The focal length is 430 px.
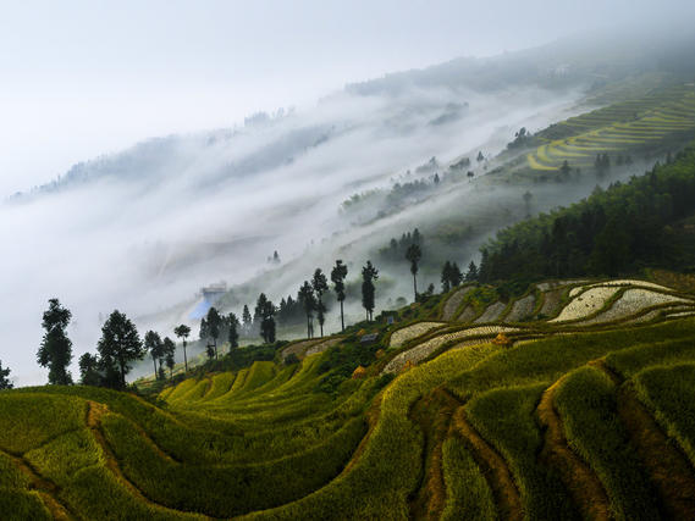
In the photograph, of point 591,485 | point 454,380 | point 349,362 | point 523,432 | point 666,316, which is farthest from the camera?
point 349,362

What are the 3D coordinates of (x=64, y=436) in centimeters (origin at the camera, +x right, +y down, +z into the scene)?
(-1413, 878, 2074)

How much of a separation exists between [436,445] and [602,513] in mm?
6852

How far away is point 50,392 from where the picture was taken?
26.2 metres

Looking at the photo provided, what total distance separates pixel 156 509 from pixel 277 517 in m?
4.83

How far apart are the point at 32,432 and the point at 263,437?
11597mm

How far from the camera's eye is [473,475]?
17613 mm

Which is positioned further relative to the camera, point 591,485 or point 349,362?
point 349,362

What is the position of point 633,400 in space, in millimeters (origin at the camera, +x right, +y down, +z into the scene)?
(12778, 6313, 19585)

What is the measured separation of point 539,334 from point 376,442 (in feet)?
72.0

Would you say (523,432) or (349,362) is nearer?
(523,432)

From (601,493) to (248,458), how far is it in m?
15.4

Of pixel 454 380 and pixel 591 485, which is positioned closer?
pixel 591 485

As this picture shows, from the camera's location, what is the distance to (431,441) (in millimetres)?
20763

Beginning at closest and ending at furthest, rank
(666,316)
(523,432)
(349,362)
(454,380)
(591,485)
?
1. (591,485)
2. (523,432)
3. (454,380)
4. (666,316)
5. (349,362)

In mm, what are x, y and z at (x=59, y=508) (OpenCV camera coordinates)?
(-11000, 9471, 15863)

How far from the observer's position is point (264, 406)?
3985cm

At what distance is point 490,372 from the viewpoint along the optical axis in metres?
26.5

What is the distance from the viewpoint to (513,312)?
75.5 meters

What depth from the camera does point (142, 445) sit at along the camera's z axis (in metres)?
20.9

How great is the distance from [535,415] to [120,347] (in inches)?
1952

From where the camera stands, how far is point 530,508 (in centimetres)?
1552

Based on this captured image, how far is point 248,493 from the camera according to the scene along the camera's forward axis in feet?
60.2
